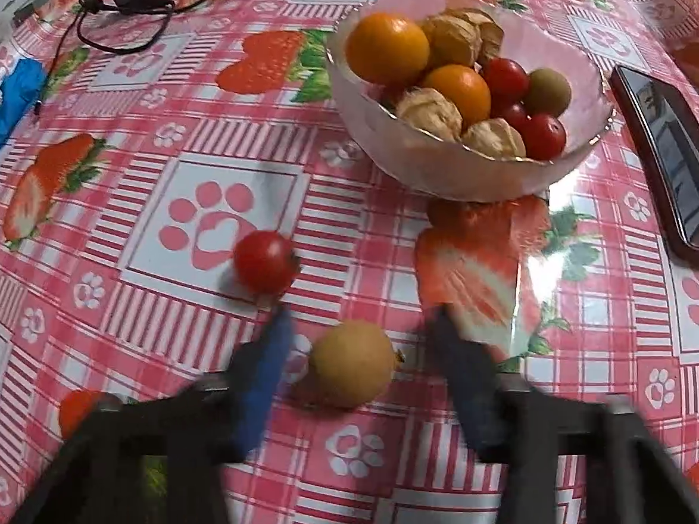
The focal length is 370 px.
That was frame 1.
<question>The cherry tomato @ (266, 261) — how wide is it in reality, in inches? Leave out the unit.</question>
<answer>0.9</answer>
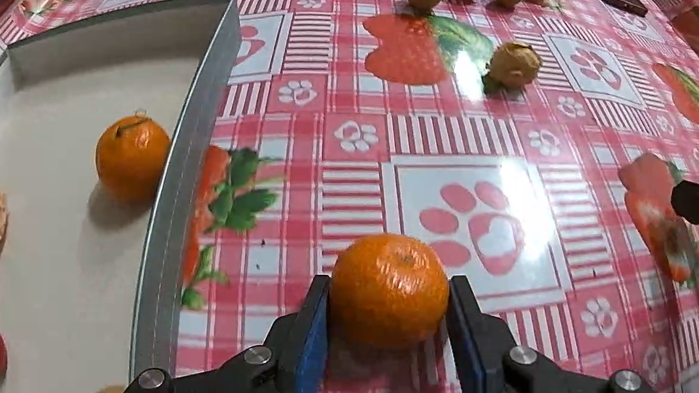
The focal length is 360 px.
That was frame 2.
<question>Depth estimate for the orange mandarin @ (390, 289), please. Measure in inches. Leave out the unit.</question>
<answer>3.9</answer>
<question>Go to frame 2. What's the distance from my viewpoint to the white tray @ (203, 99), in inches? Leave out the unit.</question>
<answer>5.6</answer>
